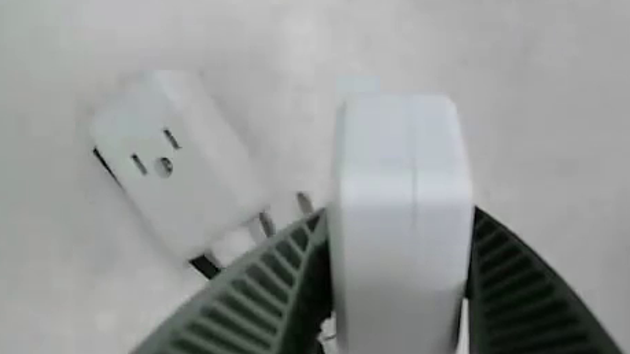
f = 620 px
> Would the outlet socket lead if the outlet socket and the white plug got reeled in toward the camera together?
no
> Trimming a strip off just one side edge, which side, left or right, would you crop to cut out the outlet socket but keep the white plug?
left
> Would shifting the outlet socket to the left, in the camera's view, reduce its clearance from the white plug?
no
> Towing the outlet socket and the white plug away from the lens together, is the outlet socket the trailing one?
no
